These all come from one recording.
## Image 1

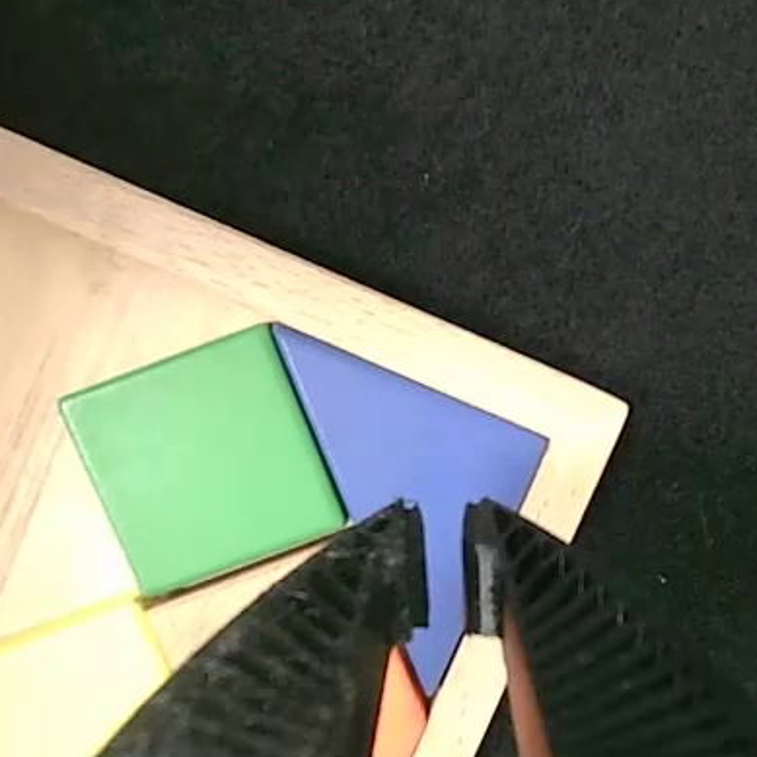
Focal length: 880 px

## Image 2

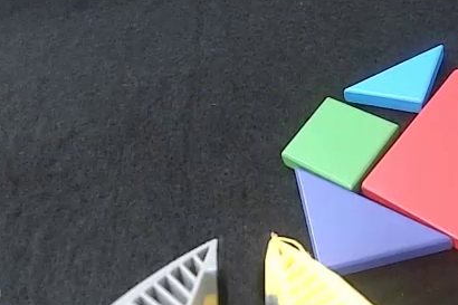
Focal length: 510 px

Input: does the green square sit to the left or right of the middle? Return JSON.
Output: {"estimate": "right"}
